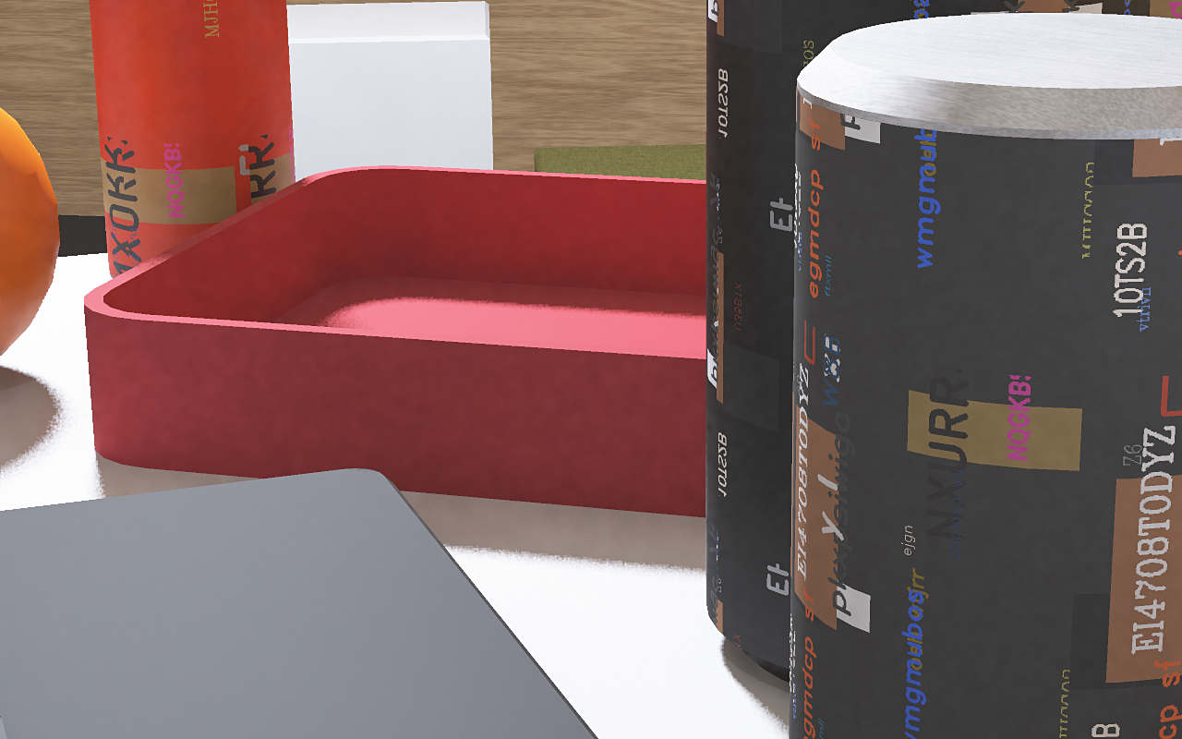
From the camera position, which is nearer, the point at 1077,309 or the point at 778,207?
the point at 1077,309

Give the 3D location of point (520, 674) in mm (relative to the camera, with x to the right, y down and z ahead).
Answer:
(-11, 49, 386)

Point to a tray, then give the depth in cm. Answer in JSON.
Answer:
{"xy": [424, 385], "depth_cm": 49.9}

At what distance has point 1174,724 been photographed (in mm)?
288

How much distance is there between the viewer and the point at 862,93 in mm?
282

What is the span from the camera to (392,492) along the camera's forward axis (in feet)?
1.54

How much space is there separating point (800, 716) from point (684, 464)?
17.4 centimetres

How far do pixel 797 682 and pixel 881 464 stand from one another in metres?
0.04

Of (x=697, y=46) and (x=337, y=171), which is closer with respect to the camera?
(x=337, y=171)

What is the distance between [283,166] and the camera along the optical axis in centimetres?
66.0

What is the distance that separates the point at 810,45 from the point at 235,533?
0.15 metres

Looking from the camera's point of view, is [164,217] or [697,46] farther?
[697,46]

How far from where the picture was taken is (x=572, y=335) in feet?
2.00

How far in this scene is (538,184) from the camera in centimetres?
65.0

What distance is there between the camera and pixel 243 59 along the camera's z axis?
64.0cm

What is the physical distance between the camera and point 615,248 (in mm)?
649

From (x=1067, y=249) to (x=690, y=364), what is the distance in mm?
214

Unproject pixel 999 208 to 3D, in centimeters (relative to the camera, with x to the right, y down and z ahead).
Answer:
(4.6, -1.8, 27.1)
